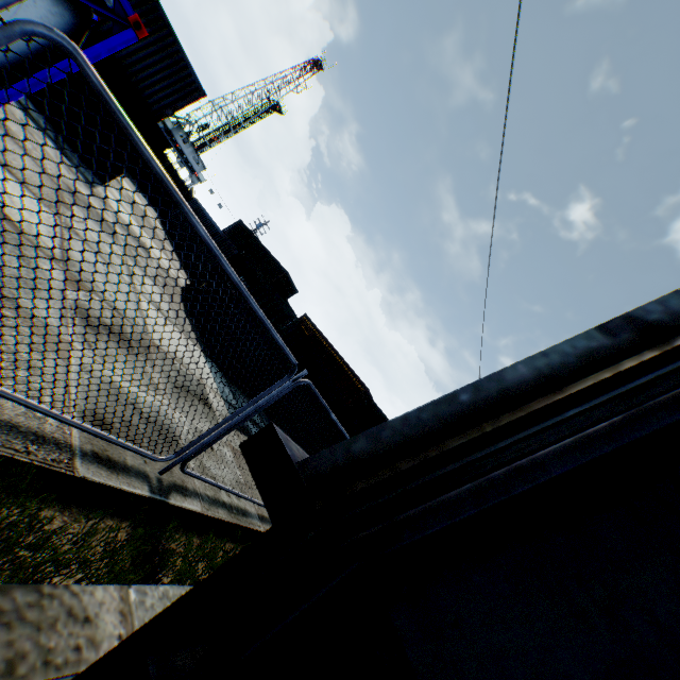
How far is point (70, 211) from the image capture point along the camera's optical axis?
24.6 feet

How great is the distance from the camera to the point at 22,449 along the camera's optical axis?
272 cm

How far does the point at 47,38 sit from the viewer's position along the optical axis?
173 cm

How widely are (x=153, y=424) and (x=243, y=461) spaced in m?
3.01

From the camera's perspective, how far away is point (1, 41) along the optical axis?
166cm

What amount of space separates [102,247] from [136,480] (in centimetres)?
655

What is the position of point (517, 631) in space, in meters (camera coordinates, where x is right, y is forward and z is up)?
(0.43, 0.82, -0.71)

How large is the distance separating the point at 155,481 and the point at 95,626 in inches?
94.9

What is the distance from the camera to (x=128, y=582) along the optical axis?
117 inches

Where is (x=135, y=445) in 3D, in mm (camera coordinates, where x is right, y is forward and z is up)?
(-2498, 4152, -1291)

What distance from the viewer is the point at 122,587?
6.97 feet

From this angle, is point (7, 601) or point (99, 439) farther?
point (99, 439)

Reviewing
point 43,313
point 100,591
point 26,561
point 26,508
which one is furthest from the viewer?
point 43,313

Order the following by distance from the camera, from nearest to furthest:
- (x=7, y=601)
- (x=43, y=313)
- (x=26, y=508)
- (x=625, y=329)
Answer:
(x=625, y=329)
(x=7, y=601)
(x=26, y=508)
(x=43, y=313)

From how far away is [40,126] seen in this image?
388 inches

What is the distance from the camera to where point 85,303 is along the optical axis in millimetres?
5348

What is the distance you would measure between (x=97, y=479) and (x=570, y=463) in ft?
12.7

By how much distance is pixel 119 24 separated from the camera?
4328 mm

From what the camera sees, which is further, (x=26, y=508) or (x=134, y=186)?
(x=134, y=186)

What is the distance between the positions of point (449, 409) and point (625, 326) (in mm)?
456

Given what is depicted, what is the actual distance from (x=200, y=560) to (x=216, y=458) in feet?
7.41

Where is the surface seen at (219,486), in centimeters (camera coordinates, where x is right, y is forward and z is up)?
(-181, 511, -220)

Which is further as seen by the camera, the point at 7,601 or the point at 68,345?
the point at 68,345
